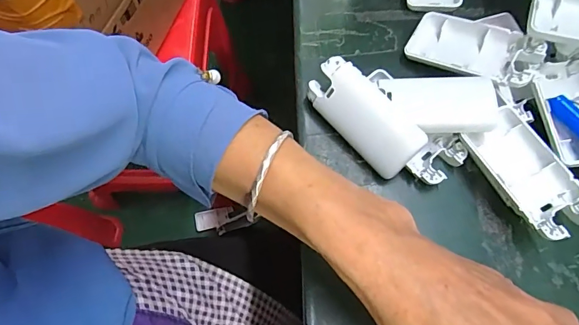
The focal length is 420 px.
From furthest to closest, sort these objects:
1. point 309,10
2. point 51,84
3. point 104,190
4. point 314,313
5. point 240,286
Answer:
point 104,190 > point 240,286 > point 309,10 > point 314,313 > point 51,84

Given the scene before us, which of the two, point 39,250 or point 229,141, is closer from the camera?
point 229,141

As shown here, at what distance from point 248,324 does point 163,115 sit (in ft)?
1.00

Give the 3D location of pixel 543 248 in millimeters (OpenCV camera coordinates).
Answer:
(177, 60, 291)

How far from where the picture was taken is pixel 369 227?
210 millimetres

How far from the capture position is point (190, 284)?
42.2 cm

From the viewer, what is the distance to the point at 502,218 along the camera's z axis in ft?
0.98

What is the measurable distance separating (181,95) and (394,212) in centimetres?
14.0

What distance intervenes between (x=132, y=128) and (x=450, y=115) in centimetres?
20.9

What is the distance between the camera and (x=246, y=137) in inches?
9.50

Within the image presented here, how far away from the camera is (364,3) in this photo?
36.2 cm

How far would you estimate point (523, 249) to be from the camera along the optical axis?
11.49 inches

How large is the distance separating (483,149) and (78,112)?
0.839 ft

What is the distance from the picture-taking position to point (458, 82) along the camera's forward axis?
0.30m

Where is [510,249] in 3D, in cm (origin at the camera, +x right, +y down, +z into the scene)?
(15.5, 6.1, 29.3)

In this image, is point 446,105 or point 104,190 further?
point 104,190

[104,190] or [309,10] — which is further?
[104,190]

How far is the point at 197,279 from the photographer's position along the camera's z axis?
0.43 m

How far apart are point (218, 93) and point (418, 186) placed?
16.3 centimetres

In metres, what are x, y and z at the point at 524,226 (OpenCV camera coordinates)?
(0.166, 0.045, 0.295)

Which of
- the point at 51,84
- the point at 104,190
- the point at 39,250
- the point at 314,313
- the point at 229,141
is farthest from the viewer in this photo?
the point at 104,190

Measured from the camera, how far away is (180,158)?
25.2 cm
